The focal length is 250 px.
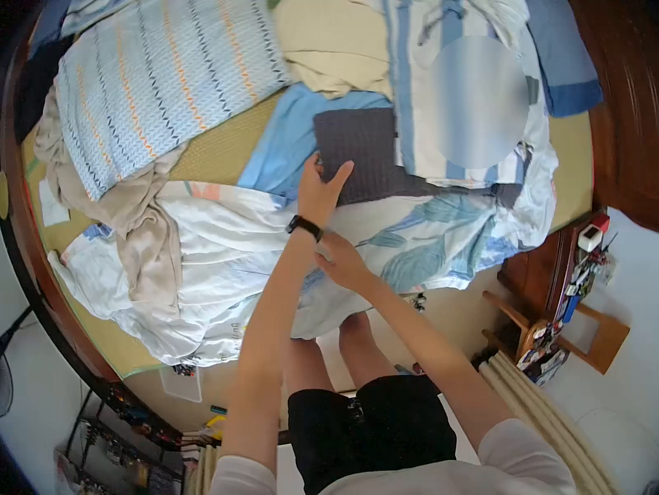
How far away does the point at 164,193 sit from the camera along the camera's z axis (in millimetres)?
410

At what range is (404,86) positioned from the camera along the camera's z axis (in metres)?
0.381

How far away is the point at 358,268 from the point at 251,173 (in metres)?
0.257

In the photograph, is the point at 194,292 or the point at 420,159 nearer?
the point at 420,159

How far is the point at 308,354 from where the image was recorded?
0.593 metres

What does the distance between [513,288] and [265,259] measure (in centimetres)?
133.5

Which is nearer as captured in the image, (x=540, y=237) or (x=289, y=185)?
(x=289, y=185)

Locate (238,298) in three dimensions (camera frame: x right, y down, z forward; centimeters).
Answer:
(-19.0, 10.5, 49.9)

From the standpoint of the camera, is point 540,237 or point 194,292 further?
point 540,237

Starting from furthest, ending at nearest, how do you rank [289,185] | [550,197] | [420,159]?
[550,197] > [289,185] > [420,159]

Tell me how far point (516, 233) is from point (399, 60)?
0.558m

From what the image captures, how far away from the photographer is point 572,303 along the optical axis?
2.380ft

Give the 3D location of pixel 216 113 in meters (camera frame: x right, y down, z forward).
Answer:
(-0.203, -0.237, 0.373)

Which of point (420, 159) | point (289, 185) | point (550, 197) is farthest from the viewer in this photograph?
point (550, 197)

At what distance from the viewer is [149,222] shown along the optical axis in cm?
41.5

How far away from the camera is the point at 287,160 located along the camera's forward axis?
42.5cm

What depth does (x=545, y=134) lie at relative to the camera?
1.522ft

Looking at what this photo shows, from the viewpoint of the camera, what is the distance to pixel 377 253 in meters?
0.542

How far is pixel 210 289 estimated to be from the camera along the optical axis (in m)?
0.479

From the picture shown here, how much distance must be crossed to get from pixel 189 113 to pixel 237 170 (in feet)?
0.494

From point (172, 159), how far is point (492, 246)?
30.50 inches

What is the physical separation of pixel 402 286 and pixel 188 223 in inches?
18.93

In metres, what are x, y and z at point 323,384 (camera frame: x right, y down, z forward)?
(-0.017, 0.326, 0.543)
